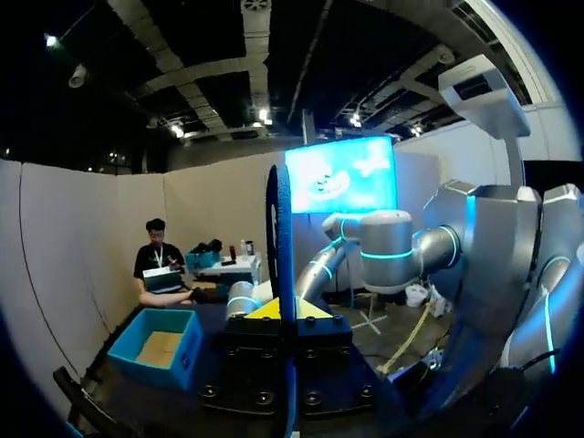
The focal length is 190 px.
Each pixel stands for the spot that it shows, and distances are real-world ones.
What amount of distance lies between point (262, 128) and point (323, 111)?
6.544ft

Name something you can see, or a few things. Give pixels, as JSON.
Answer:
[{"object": "insole", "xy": [278, 229]}]

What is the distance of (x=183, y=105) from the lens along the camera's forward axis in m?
3.892

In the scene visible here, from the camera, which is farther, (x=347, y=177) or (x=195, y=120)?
(x=195, y=120)

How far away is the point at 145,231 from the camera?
214.2cm

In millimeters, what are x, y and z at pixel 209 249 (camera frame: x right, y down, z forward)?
(-844, 272, 1881)

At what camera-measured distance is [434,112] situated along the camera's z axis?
4.055 metres

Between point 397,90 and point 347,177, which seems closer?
point 347,177

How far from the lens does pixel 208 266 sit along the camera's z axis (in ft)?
6.020

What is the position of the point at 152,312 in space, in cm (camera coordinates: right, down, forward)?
(-66.5, 43.1, 68.5)

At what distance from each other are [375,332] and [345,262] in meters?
0.972

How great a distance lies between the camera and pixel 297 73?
11.198ft

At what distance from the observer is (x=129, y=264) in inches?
73.11

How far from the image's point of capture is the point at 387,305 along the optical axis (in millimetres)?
2020

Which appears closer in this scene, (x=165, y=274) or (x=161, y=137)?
(x=165, y=274)

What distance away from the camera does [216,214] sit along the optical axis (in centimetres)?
238.4

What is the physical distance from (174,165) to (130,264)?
16.332ft

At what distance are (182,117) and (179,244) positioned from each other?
13.679ft
